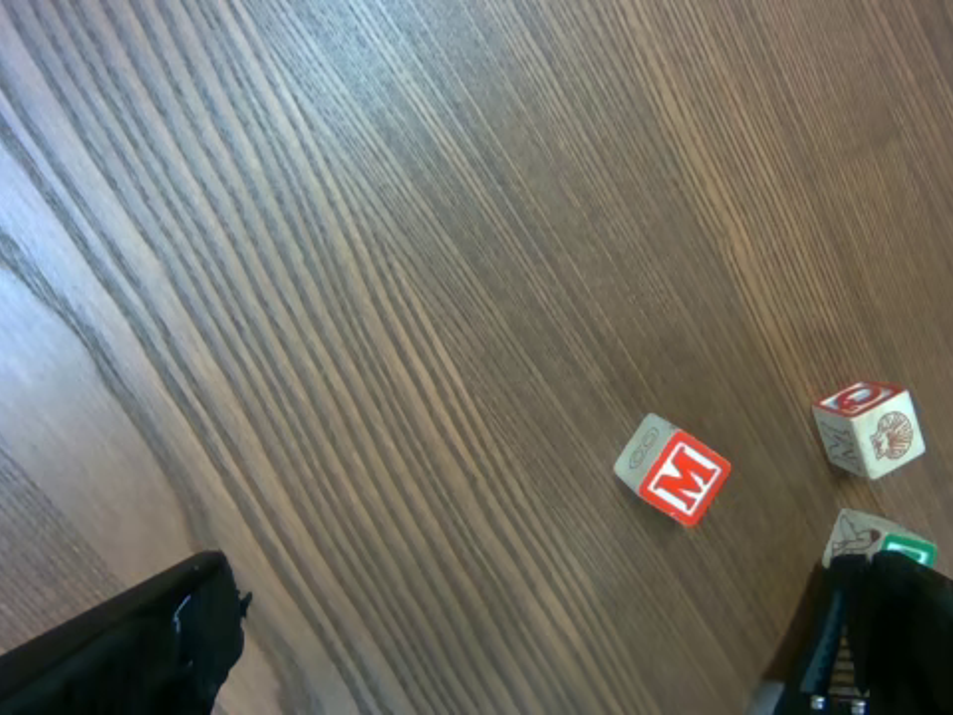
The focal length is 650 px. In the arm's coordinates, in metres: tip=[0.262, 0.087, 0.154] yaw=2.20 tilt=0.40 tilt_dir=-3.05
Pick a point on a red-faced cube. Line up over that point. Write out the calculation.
Red-faced cube: pixel (668, 465)
Spot straight below the gripper: (461, 395)
Offset right in the picture ≈ 0.078 m
Offset up in the picture ≈ -0.024 m
Picture right, in the arm's axes = (cos(yaw), sin(yaw)) = (cos(2.20), sin(2.20)) = (-0.589, 0.808)
Picture up, in the arm's axes = (-sin(yaw), cos(yaw)) = (-0.808, -0.589)
Move = offset right * picture right + offset up * picture up = 0.078 * (-0.589, 0.808) + (-0.024) * (-0.808, -0.589) = (-0.027, 0.077) m
New position = tip + move = (0.262, 0.087) + (-0.027, 0.077) = (0.235, 0.164) m
Distance to move = sqrt((-0.027)^2 + 0.077^2) = 0.082 m
Lined up already (within 0.02 m)? 0.082 >= 0.02, so no
